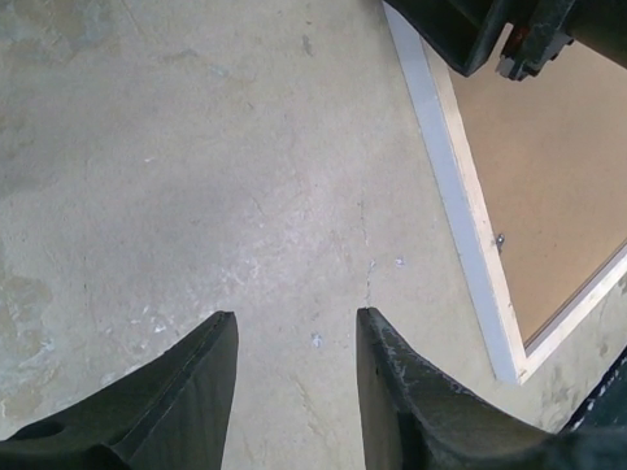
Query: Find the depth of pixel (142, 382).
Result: 9 cm
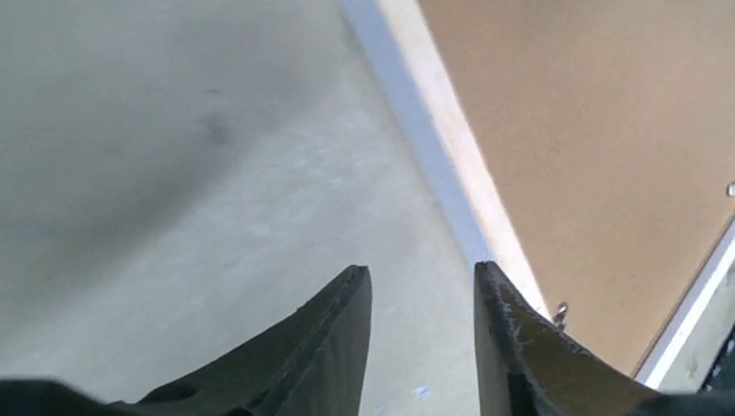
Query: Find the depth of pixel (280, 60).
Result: 19 cm
